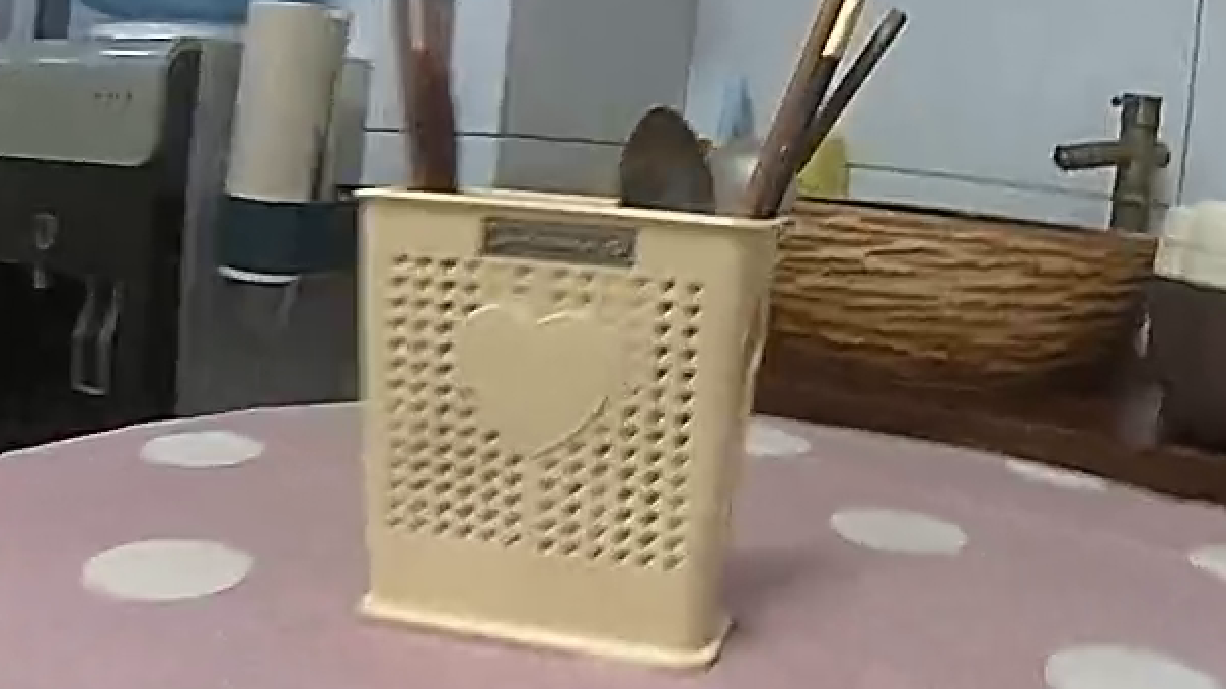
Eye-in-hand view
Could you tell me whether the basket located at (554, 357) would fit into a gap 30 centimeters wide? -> Yep.
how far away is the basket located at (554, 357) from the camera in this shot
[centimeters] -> 40.3 centimeters or so.
